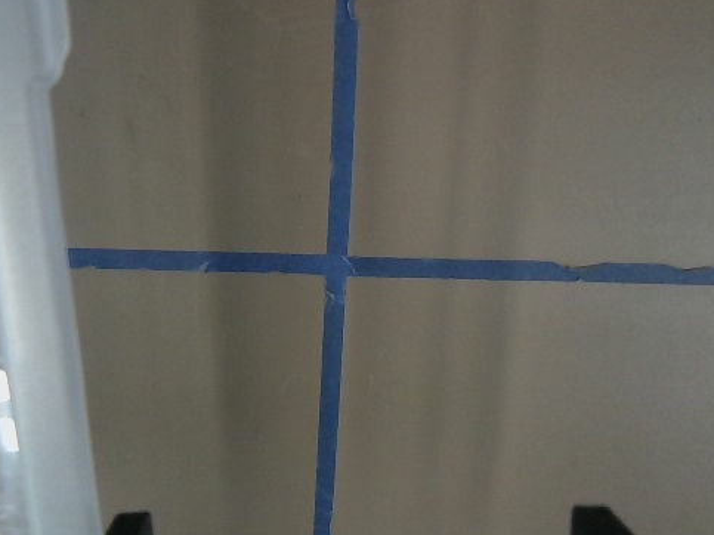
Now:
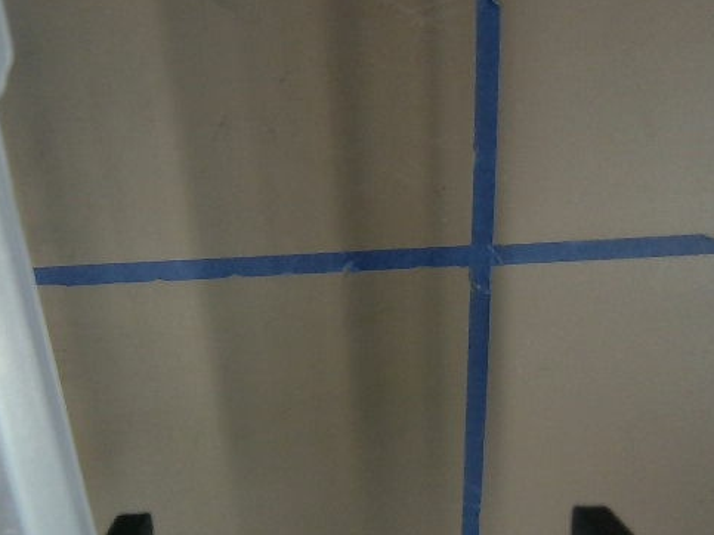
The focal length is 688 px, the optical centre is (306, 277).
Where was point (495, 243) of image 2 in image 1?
[350, 254]
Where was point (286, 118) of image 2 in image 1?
[145, 114]
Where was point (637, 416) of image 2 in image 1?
[487, 435]
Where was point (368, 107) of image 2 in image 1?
[228, 110]
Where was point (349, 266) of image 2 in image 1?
[206, 266]
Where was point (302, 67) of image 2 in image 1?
[162, 65]
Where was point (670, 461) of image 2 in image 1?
[518, 482]
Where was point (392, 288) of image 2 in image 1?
[248, 291]
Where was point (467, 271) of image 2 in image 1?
[322, 279]
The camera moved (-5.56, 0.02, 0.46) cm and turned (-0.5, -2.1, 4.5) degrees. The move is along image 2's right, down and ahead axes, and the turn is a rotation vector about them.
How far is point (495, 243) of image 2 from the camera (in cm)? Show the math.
Match in image 1: (350, 254)
Lens distortion: small
Without the rotation = (350, 254) rotated by (0.5, 2.1, -4.5) degrees = (373, 244)
Shift in x = 373 - 495 = -122 px
Pixels from centre = 373 - 306 = 67 px
Depth = (focal length * move right - pixels from centre * move ahead) / shift = (688 * (-5.56) - 67 * 0.46) / (-122) = (-3825.28 - 30.82) / (-122) = -3856.1 / (-122) = 31.6 cm
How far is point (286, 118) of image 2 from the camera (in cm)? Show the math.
Match in image 1: (145, 114)
Lens distortion: small
Without the rotation = (145, 114) rotated by (0.5, 2.1, -4.5) degrees = (159, 121)
Shift in x = 159 - 286 = -127 px
Pixels from centre = 159 - 306 = -147 px
Depth = (focal length * move right - pixels from centre * move ahead) / shift = (688 * (-5.56) - (-147) * 0.46) / (-127) = (-3825.28 - (-67.62)) / (-127) = -3757.66 / (-127) = 29.6 cm
